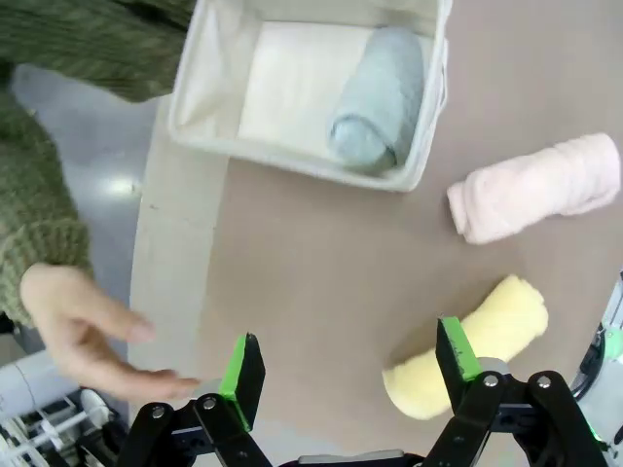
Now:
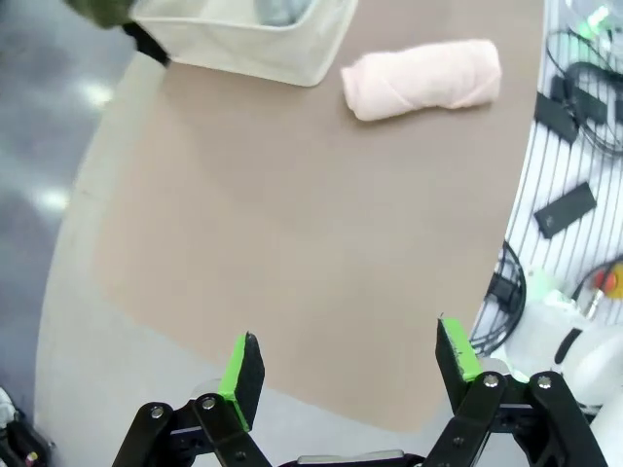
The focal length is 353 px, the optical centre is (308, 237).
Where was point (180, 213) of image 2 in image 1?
[283, 325]
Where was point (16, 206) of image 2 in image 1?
[84, 224]
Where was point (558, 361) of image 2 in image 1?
[617, 440]
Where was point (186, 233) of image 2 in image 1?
[292, 344]
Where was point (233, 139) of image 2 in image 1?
[328, 253]
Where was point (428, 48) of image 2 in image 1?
[548, 165]
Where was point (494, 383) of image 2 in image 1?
on the gripper
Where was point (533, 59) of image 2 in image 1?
out of view
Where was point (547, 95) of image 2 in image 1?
out of view
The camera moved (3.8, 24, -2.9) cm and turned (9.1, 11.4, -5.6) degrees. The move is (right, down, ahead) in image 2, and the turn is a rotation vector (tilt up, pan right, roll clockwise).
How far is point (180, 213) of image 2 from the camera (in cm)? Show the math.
Same point in image 1: (283, 325)
Lens distortion: too large to triangulate
Depth ≈ 50.5 cm
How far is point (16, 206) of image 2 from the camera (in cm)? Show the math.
Same point in image 1: (84, 224)
Lens distortion: too large to triangulate
Depth ≈ 169.1 cm
